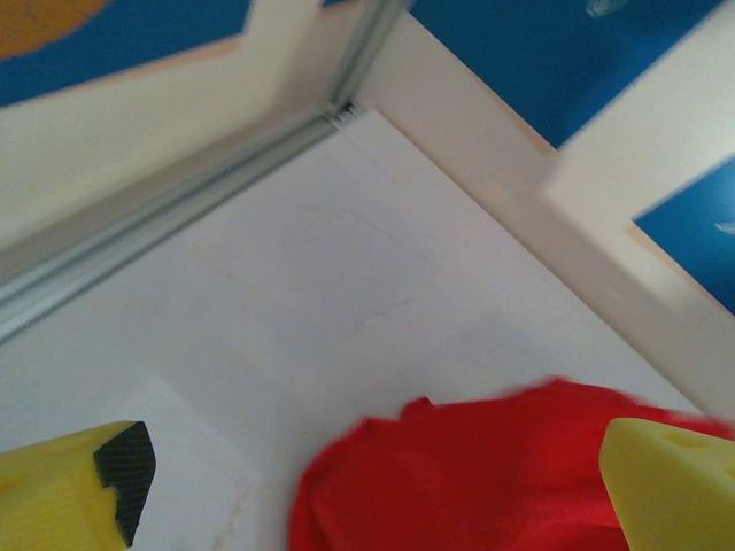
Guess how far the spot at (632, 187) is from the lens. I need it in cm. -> 52.2 cm
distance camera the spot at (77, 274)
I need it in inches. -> 13.9 in
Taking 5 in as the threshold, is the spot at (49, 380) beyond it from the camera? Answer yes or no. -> yes
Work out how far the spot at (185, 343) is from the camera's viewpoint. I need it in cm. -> 36.0 cm
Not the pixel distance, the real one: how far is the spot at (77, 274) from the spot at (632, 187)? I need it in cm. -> 57.2 cm
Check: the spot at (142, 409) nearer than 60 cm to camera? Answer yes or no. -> yes
